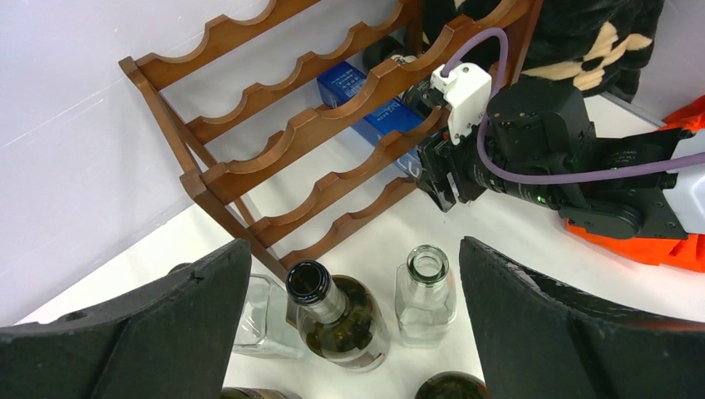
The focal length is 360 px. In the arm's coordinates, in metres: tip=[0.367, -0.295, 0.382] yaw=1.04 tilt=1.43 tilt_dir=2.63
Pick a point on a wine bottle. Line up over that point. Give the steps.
Wine bottle: pixel (341, 327)
Going straight down, the gripper lands at: (399, 361)
Gap right in the picture ~ -0.037 m
Gap up in the picture ~ 0.002 m
Picture right, in the arm's axes = (cos(yaw), sin(yaw)) = (cos(1.04), sin(1.04)) = (0.506, 0.862)
Picture up, in the arm's axes = (-sin(yaw), cos(yaw)) = (-0.862, 0.506)
Move = gap right * picture right + gap up * picture up = -0.037 * (0.506, 0.862) + 0.002 * (-0.862, 0.506) = (-0.020, -0.031) m
Target = tip + move = (0.367, -0.295) + (-0.020, -0.031) = (0.347, -0.326) m
Length of the move = sqrt((-0.020)**2 + (-0.031)**2) = 0.037 m
Lined up before the move (within 0.02 m)? 0.037 >= 0.02, so no
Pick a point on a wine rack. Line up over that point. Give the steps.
Wine rack: pixel (216, 186)
Going straight down, the gripper lands at: (399, 361)
Gap right in the picture ~ -0.140 m
Gap up in the picture ~ 0.115 m
Picture right, in the arm's axes = (cos(yaw), sin(yaw)) = (cos(1.04), sin(1.04)) = (0.506, 0.862)
Picture up, in the arm's axes = (-sin(yaw), cos(yaw)) = (-0.862, 0.506)
Move = gap right * picture right + gap up * picture up = -0.140 * (0.506, 0.862) + 0.115 * (-0.862, 0.506) = (-0.170, -0.062) m
Target = tip + move = (0.367, -0.295) + (-0.170, -0.062) = (0.197, -0.357) m
Length of the move = sqrt((-0.170)**2 + (-0.062)**2) = 0.181 m
Lined up before the move (within 0.02 m)? 0.181 >= 0.02, so no
